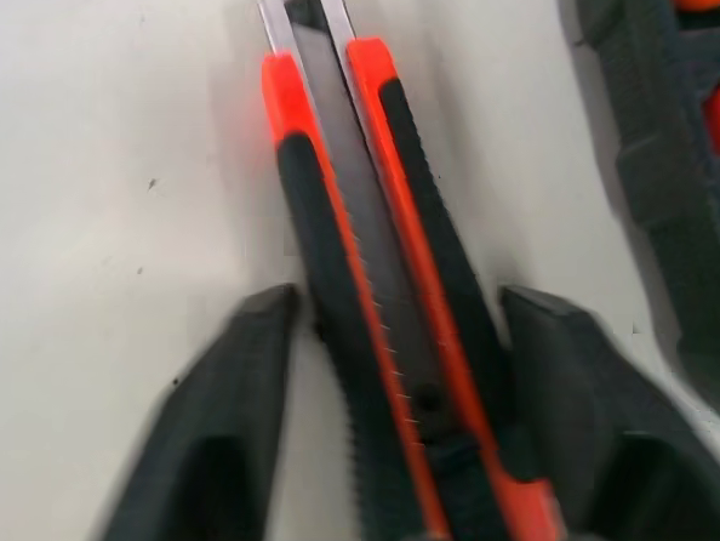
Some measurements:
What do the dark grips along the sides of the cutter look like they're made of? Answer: Black rubber or plastic
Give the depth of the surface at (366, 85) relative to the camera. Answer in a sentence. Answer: Relative to the camera, the surface at (366, 85) sits at a depth of 9.8 cm.
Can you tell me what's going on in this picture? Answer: An orange-and-black utility knife lies on a pale surface between two dark gripper fingers, with part of a dark container at the right edge.
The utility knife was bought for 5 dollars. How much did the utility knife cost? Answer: 5 dollars
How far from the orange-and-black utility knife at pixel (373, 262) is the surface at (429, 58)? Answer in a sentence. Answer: Measured point to point, the surface at (429, 58) and the orange-and-black utility knife at pixel (373, 262) are 4.9 cm apart.
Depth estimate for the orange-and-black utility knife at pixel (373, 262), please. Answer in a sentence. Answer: The camera depth at the orange-and-black utility knife at pixel (373, 262) is 9.8 cm.
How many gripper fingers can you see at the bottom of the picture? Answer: There are two gripper fingers.
